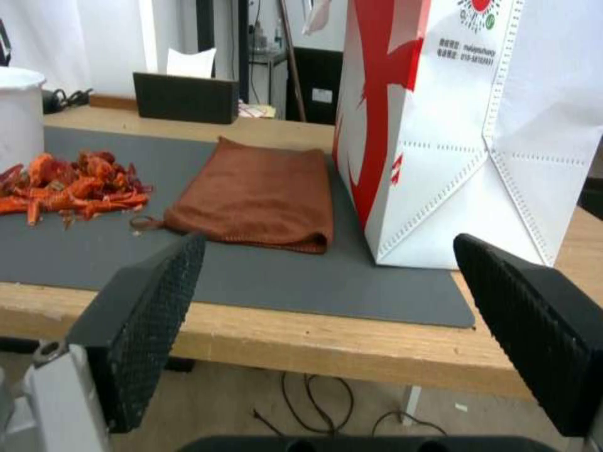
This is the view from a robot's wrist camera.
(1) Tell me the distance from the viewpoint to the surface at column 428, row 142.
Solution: Depth: 28 centimeters.
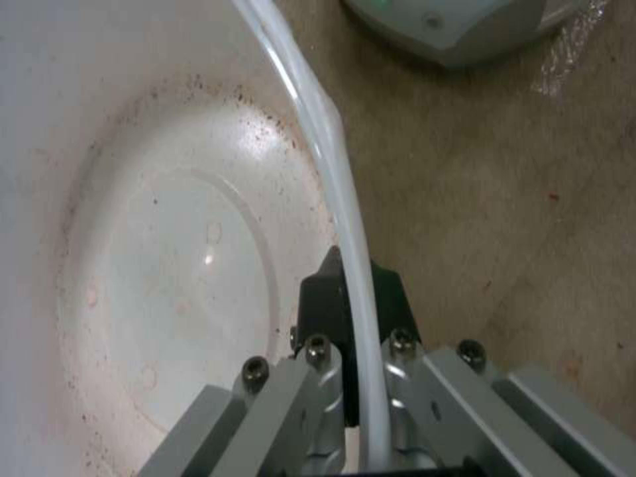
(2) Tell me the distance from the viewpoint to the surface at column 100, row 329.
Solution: Depth: 19 centimeters.
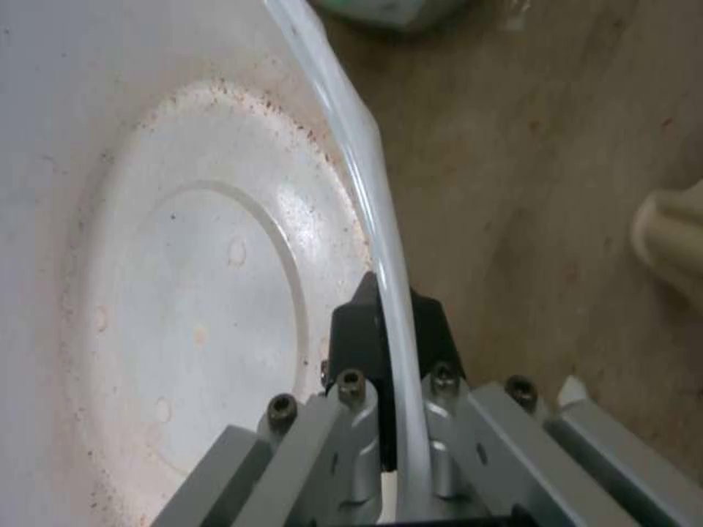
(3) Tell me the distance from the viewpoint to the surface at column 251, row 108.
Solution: Depth: 17 centimeters.
